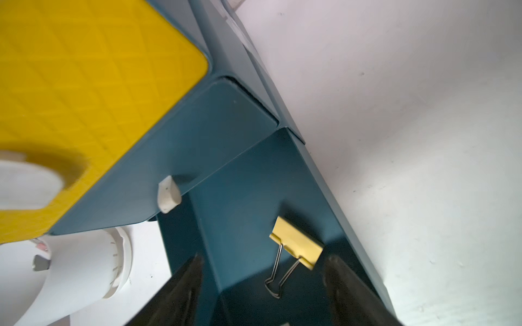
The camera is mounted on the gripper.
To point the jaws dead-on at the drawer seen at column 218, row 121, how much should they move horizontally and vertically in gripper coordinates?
Left 2.6 cm, then up 6.0 cm.
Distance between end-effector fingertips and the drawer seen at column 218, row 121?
7.7 cm.
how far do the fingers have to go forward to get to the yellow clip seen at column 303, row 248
6.4 cm.
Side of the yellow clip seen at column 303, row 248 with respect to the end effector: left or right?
Right.
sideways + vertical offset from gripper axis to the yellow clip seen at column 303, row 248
Right 4.0 cm, then down 6.5 cm.
